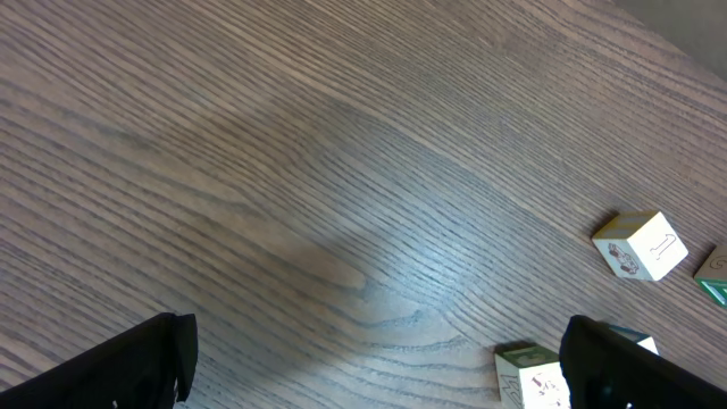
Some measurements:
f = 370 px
The white cube at (637, 242) lies roughly 19.9 cm from the fingertips.
